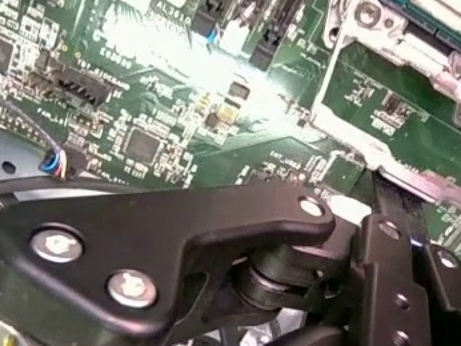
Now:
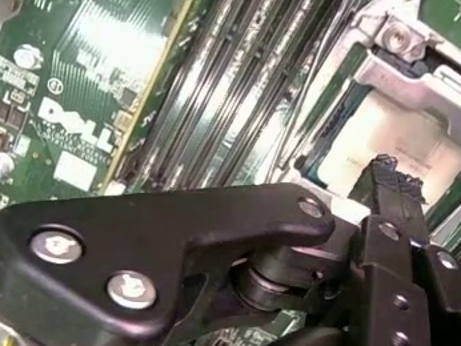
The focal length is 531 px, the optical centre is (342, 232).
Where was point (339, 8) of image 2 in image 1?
out of view
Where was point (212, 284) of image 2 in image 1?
on the gripper
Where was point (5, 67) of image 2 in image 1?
out of view
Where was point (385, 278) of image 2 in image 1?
on the gripper
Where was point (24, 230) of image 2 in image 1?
on the gripper
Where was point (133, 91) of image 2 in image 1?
out of view
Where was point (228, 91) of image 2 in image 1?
out of view
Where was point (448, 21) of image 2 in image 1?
out of view
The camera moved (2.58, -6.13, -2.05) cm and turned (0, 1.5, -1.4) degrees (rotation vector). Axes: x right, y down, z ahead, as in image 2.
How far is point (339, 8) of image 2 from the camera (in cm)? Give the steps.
In image 1: out of view, so can't triangulate
Estimated depth: about 16.3 cm
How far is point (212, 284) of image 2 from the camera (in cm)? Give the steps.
In image 1: it moves with the camera, so can't triangulate
Estimated depth: about 10.0 cm
